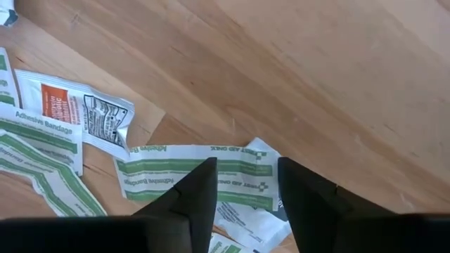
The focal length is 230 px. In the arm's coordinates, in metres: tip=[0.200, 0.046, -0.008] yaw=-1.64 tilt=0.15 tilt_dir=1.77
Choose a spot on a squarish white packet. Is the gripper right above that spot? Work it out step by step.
Squarish white packet: at (8, 91)
Spot straight below the gripper: (252, 163)
Error right in the image: about -0.119 m
Error up in the image: about 0.033 m
Image right, in the arm's axes = (cos(yaw), sin(yaw)) = (cos(-1.64), sin(-1.64)) = (-0.069, -0.998)
Image up, in the arm's axes = (-sin(yaw), cos(yaw)) = (0.998, -0.069)
Move = error right * image right + error up * image up = -0.119 * (-0.069, -0.998) + 0.033 * (0.998, -0.069) = (0.041, 0.116) m
Target = tip + move = (0.200, 0.046) + (0.041, 0.116) = (0.241, 0.162) m
Length of the move = sqrt(0.041^2 + 0.116^2) = 0.123 m
Lined up (within 0.02 m)? 0.123 >= 0.02, so no
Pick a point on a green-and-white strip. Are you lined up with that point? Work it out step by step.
Green-and-white strip: at (58, 185)
Spot straight below the gripper: (252, 163)
Error right in the image: about -0.111 m
Error up in the image: about -0.022 m
Image right, in the arm's axes = (cos(yaw), sin(yaw)) = (cos(-1.64), sin(-1.64)) = (-0.069, -0.998)
Image up, in the arm's axes = (-sin(yaw), cos(yaw)) = (0.998, -0.069)
Move = error right * image right + error up * image up = -0.111 * (-0.069, -0.998) + (-0.022) * (0.998, -0.069) = (-0.014, 0.112) m
Target = tip + move = (0.200, 0.046) + (-0.014, 0.112) = (0.186, 0.158) m
Length of the move = sqrt((-0.014)^2 + 0.112^2) = 0.113 m
Lined up (within 0.02 m)? 0.113 >= 0.02, so no
